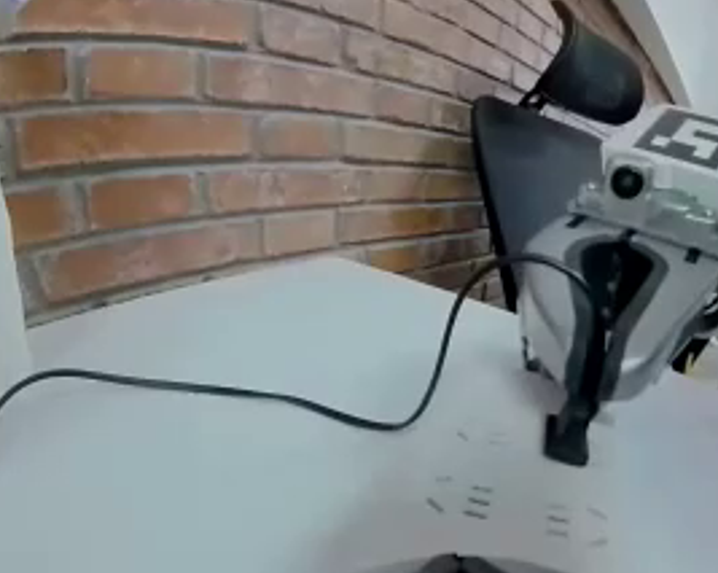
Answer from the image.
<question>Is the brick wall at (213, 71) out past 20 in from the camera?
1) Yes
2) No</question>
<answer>2</answer>
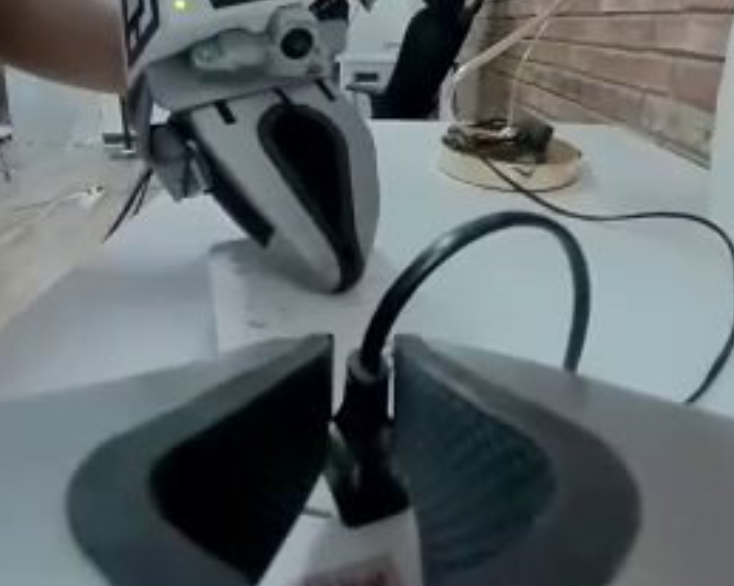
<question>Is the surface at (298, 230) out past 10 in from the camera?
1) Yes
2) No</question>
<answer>2</answer>
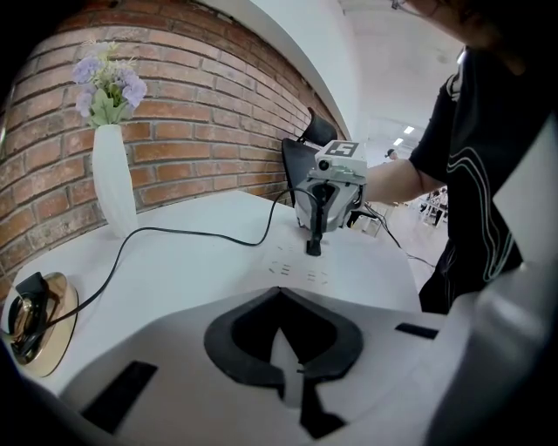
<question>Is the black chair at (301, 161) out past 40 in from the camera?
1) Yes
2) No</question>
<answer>2</answer>
